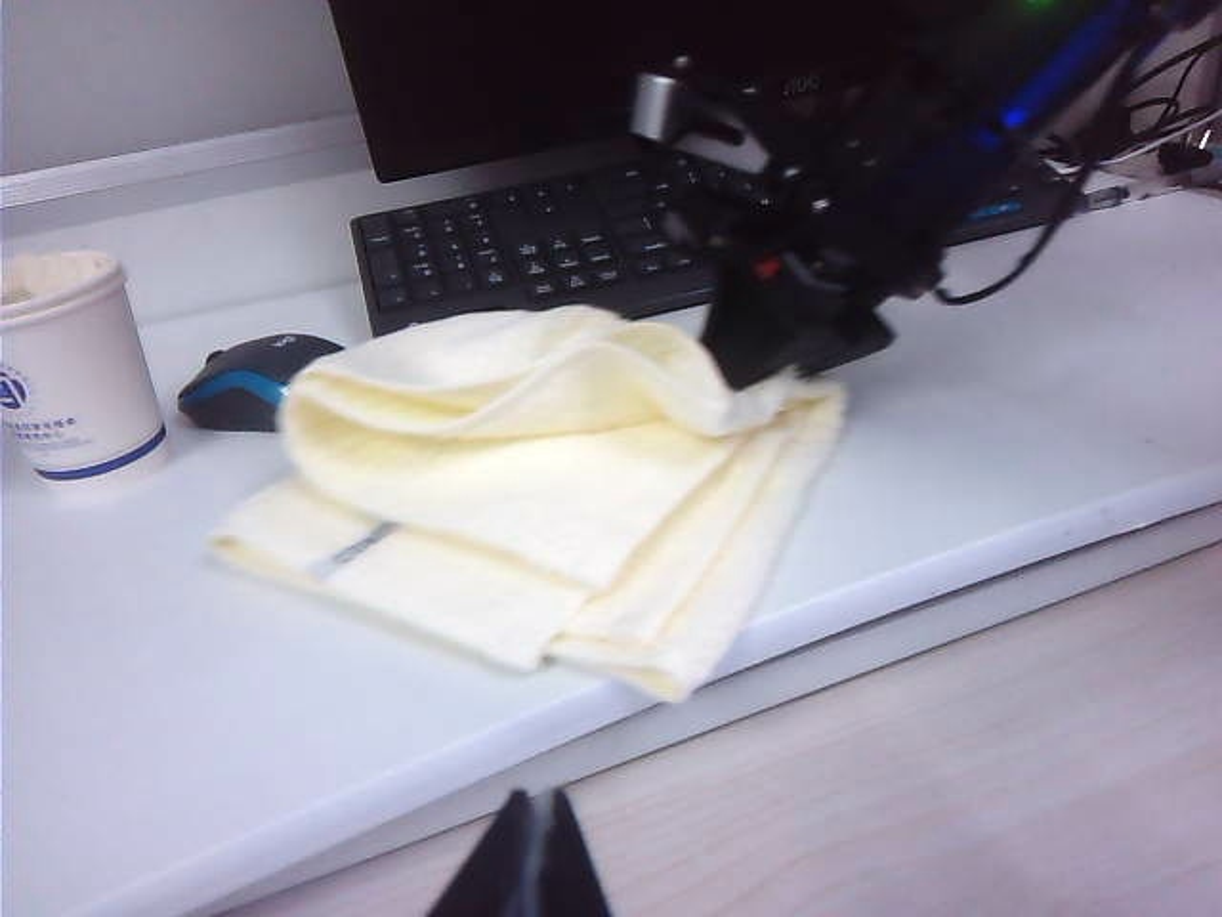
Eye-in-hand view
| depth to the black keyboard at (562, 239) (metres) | 0.53 |
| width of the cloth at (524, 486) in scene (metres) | 0.19 |
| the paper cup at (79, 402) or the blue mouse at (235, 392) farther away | blue mouse |
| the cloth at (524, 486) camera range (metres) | 0.32 |
